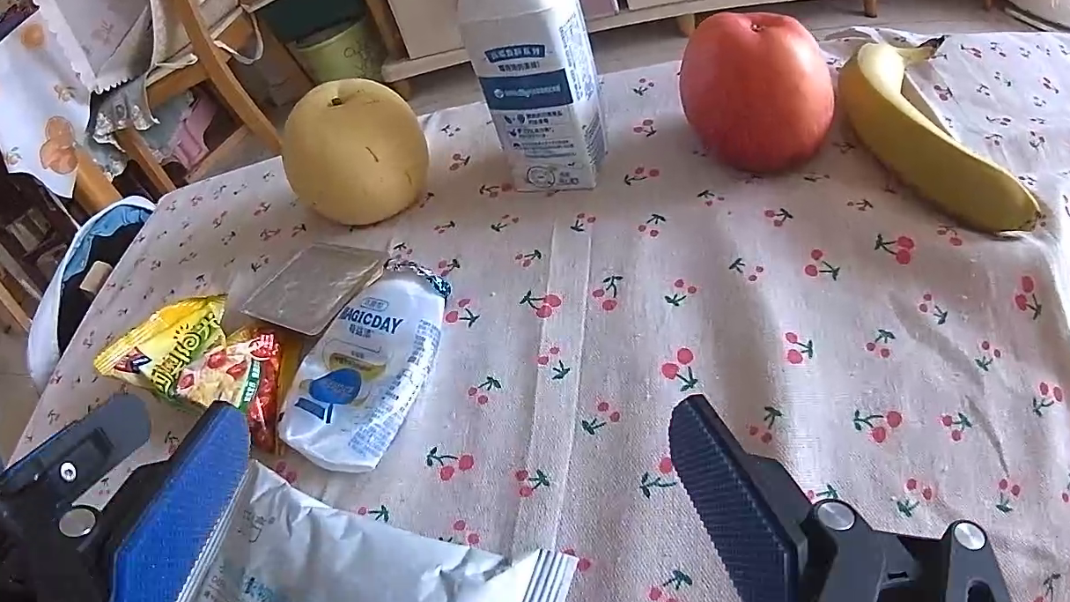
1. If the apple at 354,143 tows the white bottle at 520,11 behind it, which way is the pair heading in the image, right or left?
Left.
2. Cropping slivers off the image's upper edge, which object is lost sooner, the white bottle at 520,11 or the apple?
The white bottle.
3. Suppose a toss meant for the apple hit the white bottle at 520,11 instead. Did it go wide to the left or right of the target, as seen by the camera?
Right.
